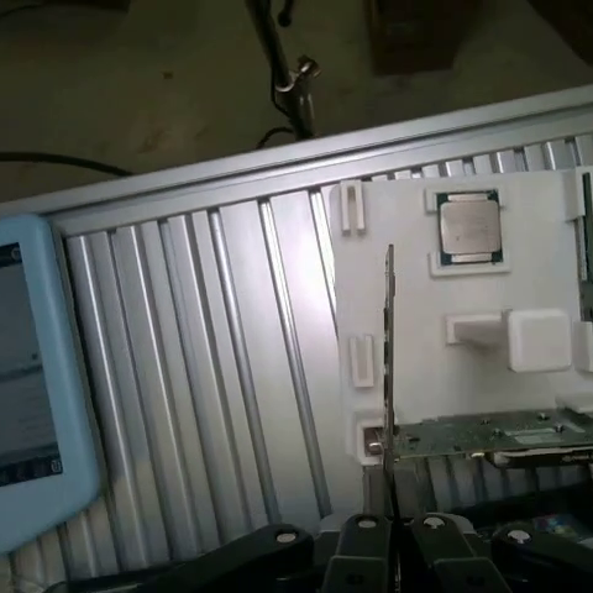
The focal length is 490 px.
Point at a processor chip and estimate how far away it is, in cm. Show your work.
Position in the image: (471, 240)
Endpoints: (467, 193), (472, 262)
Apparent span = √((472 - 467)² + (262 - 193)²) = 69 px
True span ≈ 5.0 cm
Depth = focal length × true span / apparent span = 490 × 5.0 / 69 = 35.5 cm
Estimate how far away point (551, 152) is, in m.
0.371
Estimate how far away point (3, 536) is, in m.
0.328
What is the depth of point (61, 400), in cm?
33.2
